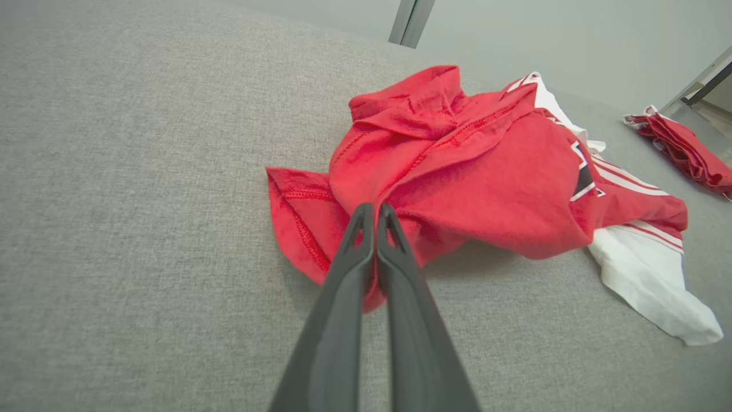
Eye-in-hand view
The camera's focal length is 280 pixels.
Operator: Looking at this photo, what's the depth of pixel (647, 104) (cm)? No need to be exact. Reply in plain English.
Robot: Pixel (647, 104) sits 93 centimetres from the camera.
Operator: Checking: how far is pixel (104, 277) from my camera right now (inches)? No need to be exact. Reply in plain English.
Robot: Pixel (104, 277) has a depth from the camera of 5 inches.
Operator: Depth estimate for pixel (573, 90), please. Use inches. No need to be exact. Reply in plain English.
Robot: Measured from the camera, pixel (573, 90) is 33 inches away.
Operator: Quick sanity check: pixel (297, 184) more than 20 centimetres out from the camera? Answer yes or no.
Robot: No
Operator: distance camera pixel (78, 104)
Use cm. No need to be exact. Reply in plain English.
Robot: Pixel (78, 104) is at a depth of 17 centimetres.
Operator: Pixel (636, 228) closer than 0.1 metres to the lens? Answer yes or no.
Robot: No
